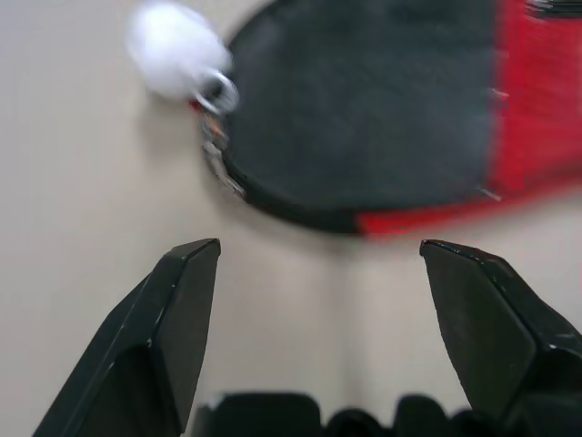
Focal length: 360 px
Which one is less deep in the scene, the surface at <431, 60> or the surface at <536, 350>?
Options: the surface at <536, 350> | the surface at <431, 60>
the surface at <536, 350>
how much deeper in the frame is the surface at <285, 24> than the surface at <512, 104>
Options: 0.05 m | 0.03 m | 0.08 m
0.05 m
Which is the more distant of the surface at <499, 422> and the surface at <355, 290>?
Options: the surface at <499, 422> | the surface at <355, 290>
the surface at <355, 290>
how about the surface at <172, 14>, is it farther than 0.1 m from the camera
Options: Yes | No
Yes
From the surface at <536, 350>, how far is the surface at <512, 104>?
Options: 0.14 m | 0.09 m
0.14 m
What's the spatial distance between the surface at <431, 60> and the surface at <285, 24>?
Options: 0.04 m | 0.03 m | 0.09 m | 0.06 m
0.09 m
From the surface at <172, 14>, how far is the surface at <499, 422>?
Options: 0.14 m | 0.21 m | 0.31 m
0.21 m
